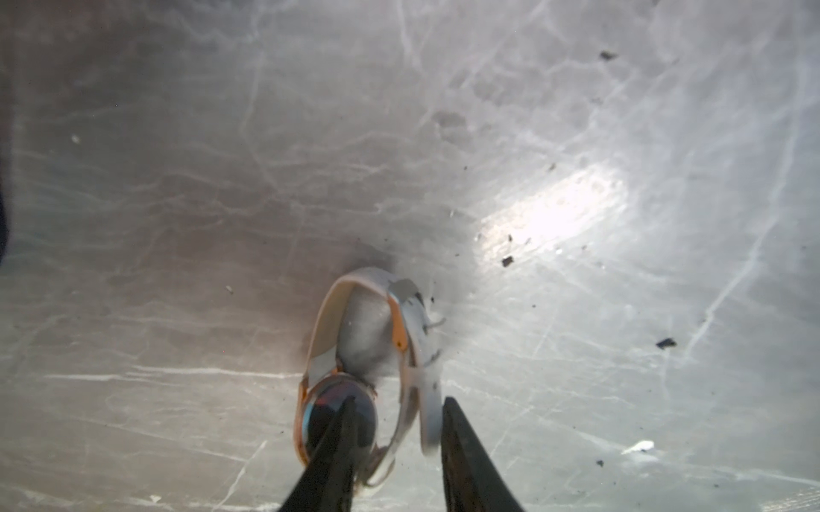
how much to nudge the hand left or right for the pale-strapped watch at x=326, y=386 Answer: 2.5cm left
